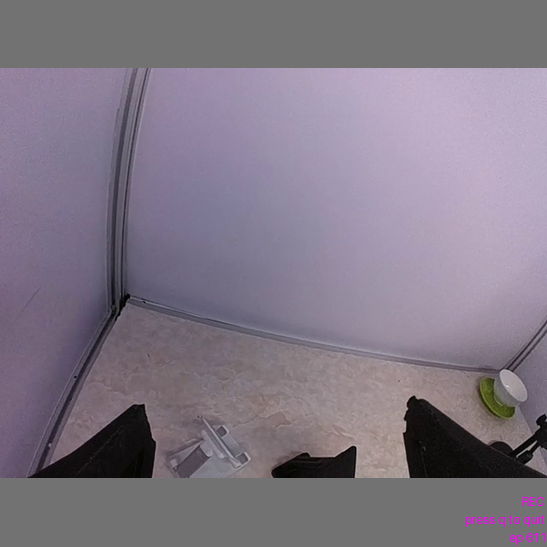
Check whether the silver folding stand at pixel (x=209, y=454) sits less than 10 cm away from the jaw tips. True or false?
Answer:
False.
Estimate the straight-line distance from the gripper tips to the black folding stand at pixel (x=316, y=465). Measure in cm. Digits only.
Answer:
31.3
